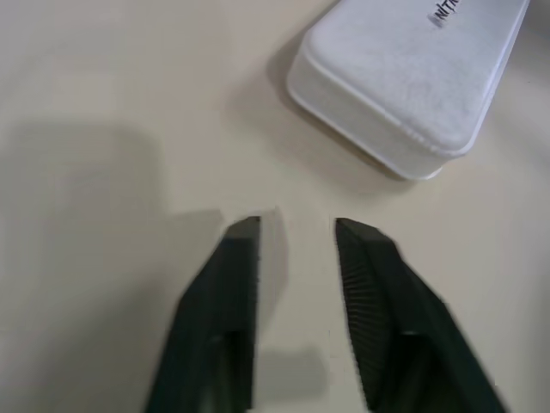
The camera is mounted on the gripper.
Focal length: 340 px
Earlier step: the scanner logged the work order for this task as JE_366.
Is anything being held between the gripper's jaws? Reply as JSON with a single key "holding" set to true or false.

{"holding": false}

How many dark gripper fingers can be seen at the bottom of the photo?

Two fingers

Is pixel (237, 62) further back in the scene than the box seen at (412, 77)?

yes

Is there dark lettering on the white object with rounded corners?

Yes, there is some dark lettering on top of it.

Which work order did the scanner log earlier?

JE_366

